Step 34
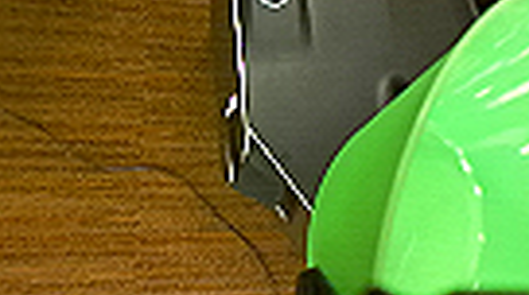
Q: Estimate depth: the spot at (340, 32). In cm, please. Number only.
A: 49.1
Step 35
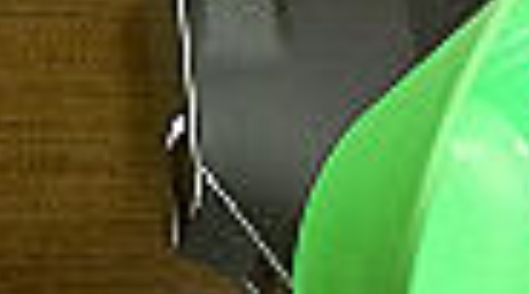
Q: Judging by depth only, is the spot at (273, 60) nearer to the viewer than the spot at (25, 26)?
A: yes
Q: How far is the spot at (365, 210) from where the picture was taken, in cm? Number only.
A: 13.6
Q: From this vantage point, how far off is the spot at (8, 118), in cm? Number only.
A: 68.2
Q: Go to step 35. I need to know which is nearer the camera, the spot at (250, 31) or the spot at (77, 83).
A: spot at (250, 31)
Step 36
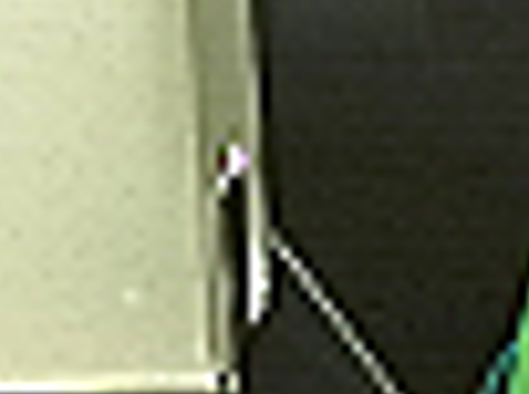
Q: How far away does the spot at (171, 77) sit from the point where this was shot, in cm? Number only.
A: 76.1
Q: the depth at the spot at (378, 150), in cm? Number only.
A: 45.6
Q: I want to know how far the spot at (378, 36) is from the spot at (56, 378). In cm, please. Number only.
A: 41.4
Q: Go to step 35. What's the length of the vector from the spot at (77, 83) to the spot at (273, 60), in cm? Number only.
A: 34.6
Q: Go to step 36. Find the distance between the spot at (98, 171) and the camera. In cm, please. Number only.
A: 75.8
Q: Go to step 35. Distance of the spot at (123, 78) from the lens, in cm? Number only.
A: 72.3
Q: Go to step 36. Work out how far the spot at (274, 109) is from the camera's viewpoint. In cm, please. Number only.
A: 45.8
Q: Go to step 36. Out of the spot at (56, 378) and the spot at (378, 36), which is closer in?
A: spot at (378, 36)
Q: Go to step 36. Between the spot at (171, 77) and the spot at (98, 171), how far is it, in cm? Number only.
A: 9.2
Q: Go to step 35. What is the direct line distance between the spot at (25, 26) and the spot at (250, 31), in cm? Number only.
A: 38.0
